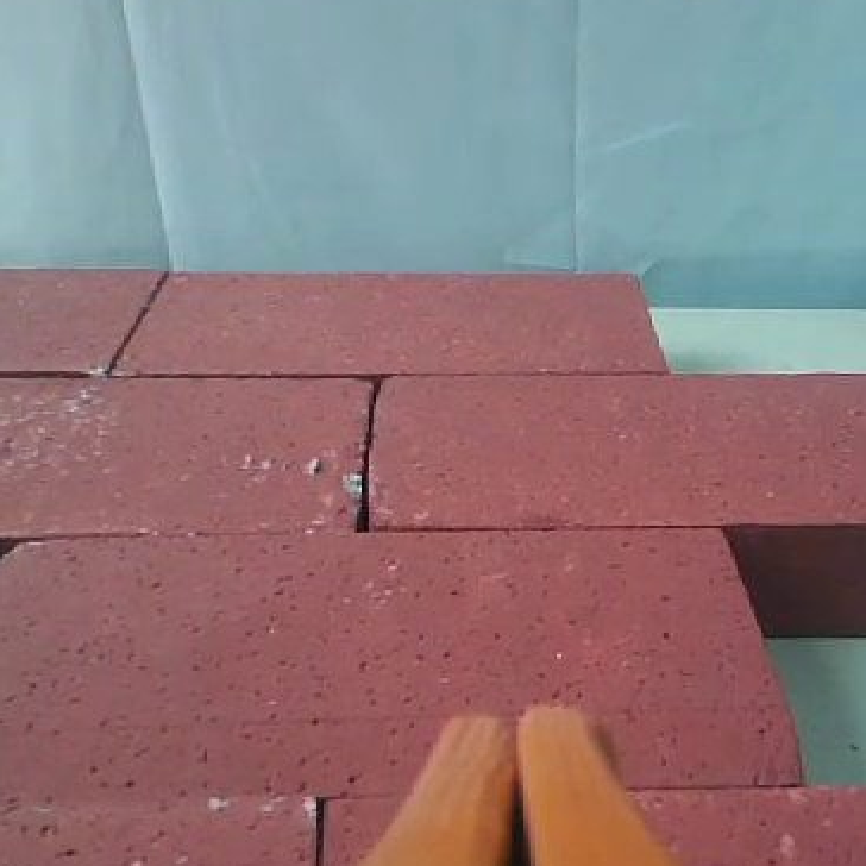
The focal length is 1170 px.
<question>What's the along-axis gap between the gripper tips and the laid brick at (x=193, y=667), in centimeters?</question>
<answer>About 19.6 centimeters along the axis.</answer>
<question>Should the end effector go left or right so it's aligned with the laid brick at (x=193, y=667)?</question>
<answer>Left!</answer>
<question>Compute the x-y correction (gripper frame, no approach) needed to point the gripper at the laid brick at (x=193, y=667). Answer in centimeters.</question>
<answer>It's 9.3 centimeters left and 9.4 centimeters down.</answer>
